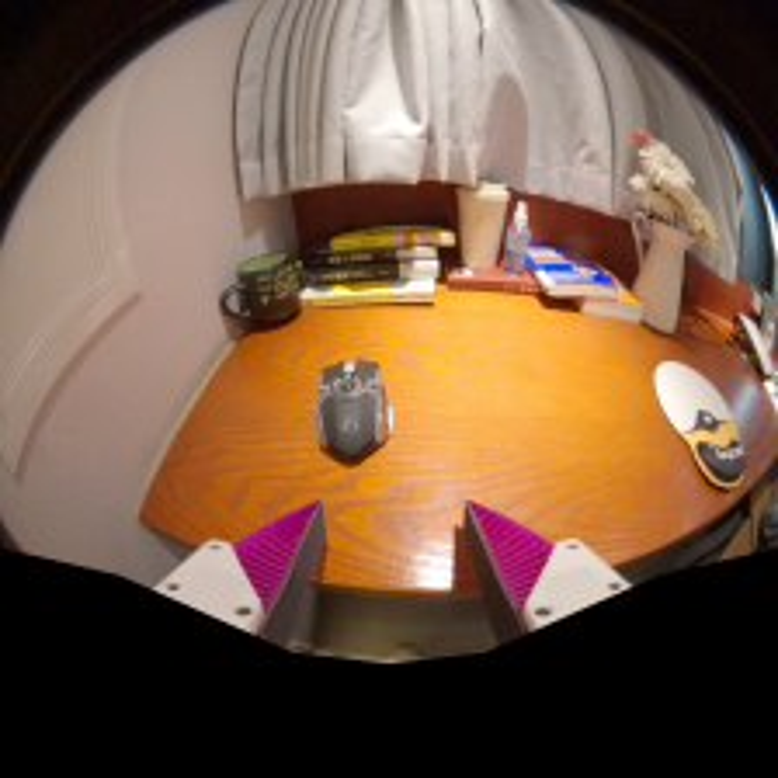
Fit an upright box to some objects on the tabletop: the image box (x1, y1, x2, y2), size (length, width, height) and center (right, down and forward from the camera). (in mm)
- black computer mouse: [316, 361, 392, 458]; [102, 66, 36]; [-32, 19, 281] mm

